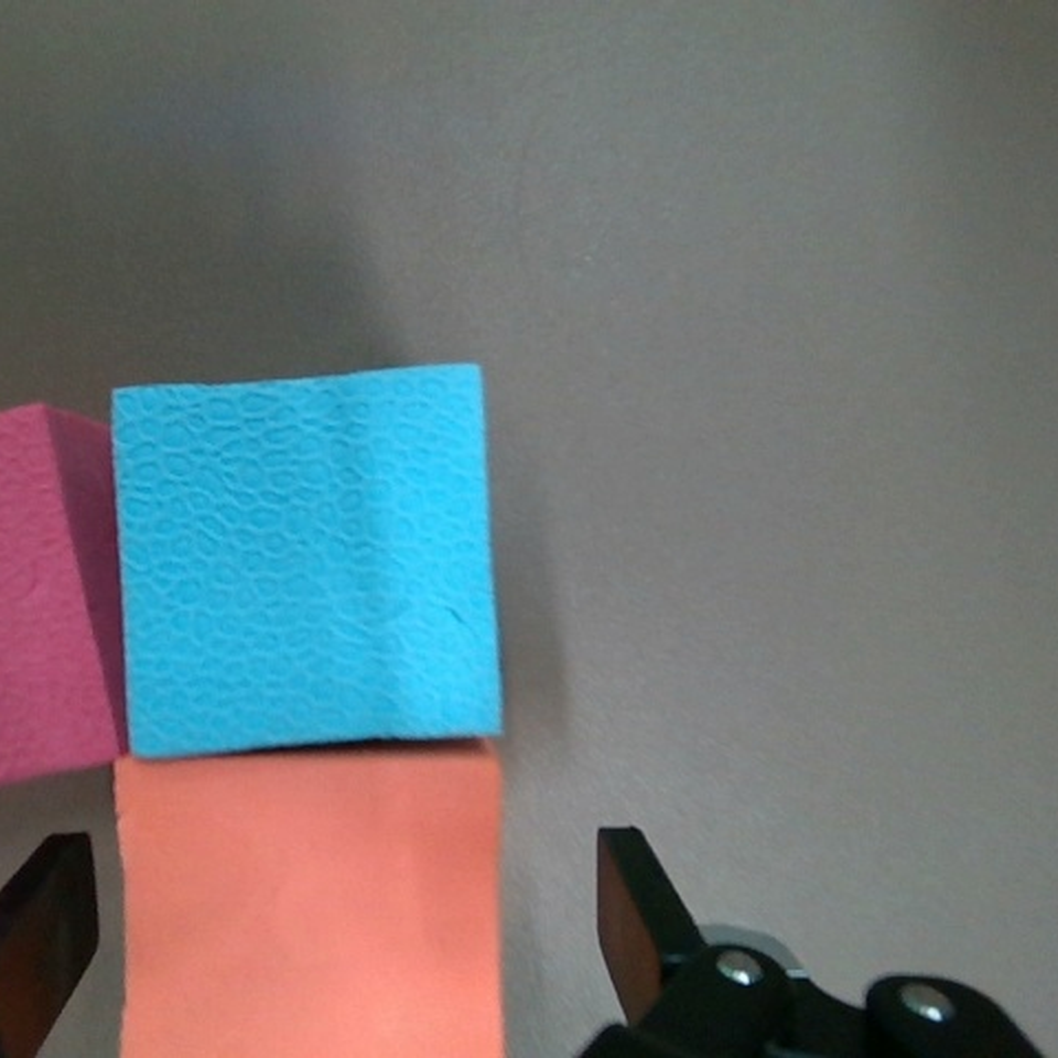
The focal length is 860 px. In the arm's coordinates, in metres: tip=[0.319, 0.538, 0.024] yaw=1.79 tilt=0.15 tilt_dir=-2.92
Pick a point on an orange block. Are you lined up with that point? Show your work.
Orange block: pixel (314, 915)
Spot straight below the gripper: (348, 842)
Offset right in the picture ≈ -0.003 m
Offset up in the picture ≈ -0.001 m
Picture right, in the arm's axes = (cos(yaw), sin(yaw)) = (cos(1.79), sin(1.79)) = (-0.217, 0.976)
Picture up, in the arm's axes = (-sin(yaw), cos(yaw)) = (-0.976, -0.217)
Move = offset right · picture right + offset up · picture up = -0.003 · (-0.217, 0.976) + (-0.001) · (-0.976, -0.217) = (0.002, -0.003) m
New position = tip + move = (0.319, 0.538) + (0.002, -0.003) = (0.321, 0.535) m
Length of the move = √(0.002² + (-0.003)²) = 0.004 m
Lined up (within 0.02 m)? 0.004 < 0.02, so yes
